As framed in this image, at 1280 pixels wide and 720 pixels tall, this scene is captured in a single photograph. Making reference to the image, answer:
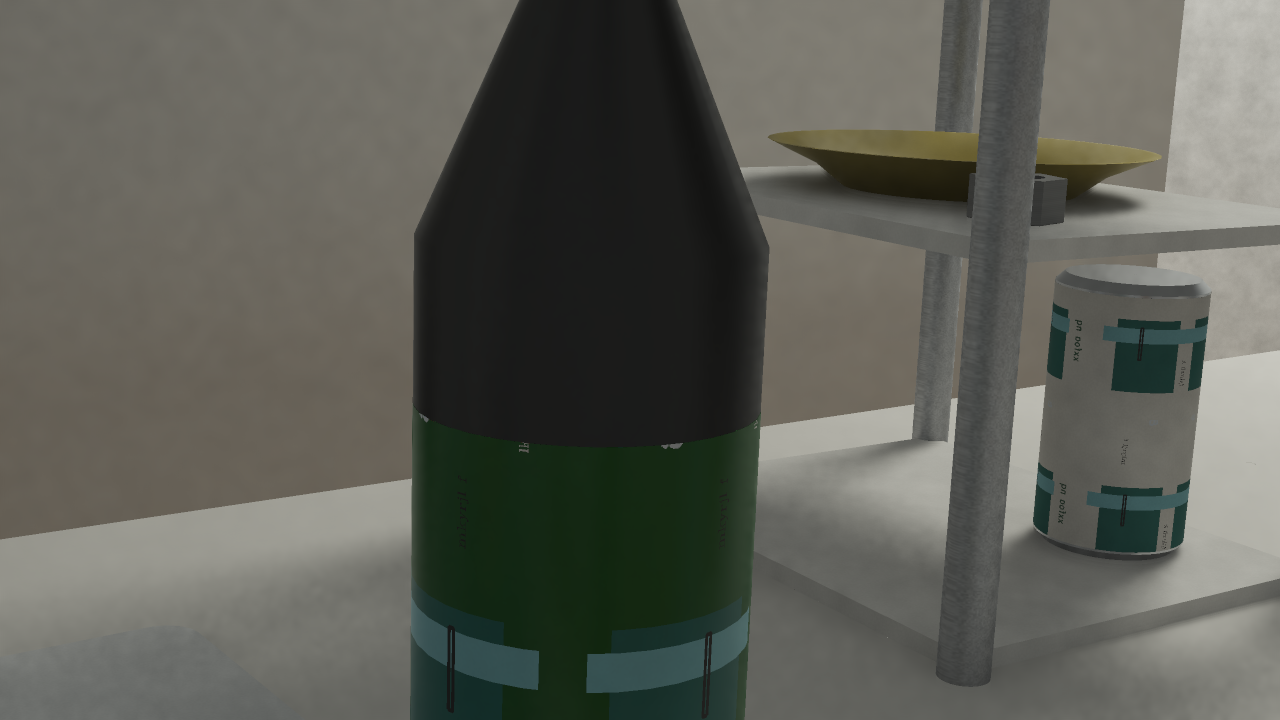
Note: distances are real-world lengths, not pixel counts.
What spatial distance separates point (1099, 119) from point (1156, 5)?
0.116 meters

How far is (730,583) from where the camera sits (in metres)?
0.343

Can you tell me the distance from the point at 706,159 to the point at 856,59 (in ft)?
3.082

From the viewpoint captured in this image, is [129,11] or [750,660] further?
[129,11]

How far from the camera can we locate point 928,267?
885mm

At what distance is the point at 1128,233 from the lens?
0.603 metres

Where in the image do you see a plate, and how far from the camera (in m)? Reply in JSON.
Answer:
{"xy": [946, 173], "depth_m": 0.666}

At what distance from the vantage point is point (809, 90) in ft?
3.982

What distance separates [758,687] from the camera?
0.582m

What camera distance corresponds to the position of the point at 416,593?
350 mm

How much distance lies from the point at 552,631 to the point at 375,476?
0.755 meters

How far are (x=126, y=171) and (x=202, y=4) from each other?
0.106 meters

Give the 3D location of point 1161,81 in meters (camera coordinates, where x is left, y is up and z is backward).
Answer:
(-0.464, 0.248, -1.444)

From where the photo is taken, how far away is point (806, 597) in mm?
674

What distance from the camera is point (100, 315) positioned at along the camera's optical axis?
3.088 ft

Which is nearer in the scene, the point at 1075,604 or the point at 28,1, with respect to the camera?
the point at 1075,604

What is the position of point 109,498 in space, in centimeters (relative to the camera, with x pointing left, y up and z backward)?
(31.5, -8.2, -96.6)

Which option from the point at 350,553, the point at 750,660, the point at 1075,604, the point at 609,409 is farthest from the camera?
the point at 350,553
